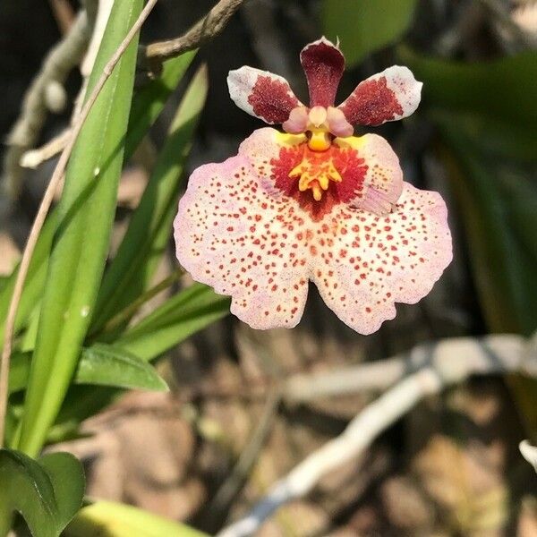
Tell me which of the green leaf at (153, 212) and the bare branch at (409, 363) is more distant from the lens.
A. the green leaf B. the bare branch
B.
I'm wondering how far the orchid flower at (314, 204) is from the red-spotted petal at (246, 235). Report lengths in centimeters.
0.8 cm
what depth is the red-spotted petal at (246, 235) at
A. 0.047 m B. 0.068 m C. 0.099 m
C.
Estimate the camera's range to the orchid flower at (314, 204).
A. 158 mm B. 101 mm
B.
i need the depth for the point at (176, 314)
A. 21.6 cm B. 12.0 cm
B.
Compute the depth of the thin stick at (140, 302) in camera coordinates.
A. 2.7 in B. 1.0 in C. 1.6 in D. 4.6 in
D.
